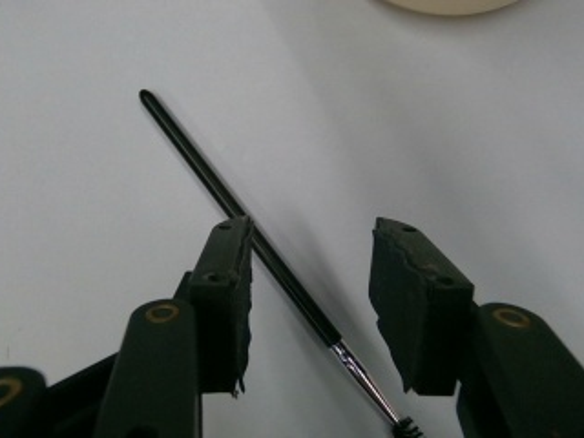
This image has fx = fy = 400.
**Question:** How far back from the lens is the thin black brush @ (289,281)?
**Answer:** Looking through the camera, the thin black brush @ (289,281) is about 132 mm away.

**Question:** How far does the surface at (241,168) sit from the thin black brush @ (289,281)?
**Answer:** From the thin black brush @ (289,281) to the surface at (241,168) it is 44 mm.

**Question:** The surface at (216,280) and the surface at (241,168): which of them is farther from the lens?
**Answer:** Given the surface at (216,280) and the surface at (241,168), the farther one from the lens is the surface at (241,168).

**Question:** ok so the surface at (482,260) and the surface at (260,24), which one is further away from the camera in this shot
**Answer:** From the camera's viewpoint, the farther of the surface at (482,260) and the surface at (260,24) is the surface at (260,24).

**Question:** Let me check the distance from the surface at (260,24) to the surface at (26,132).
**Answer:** Going straight from the surface at (260,24) to the surface at (26,132) covers 101 mm.

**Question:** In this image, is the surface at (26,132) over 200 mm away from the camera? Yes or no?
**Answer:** no

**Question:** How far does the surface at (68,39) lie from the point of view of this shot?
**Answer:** From the lens, the surface at (68,39) is about 157 mm away.

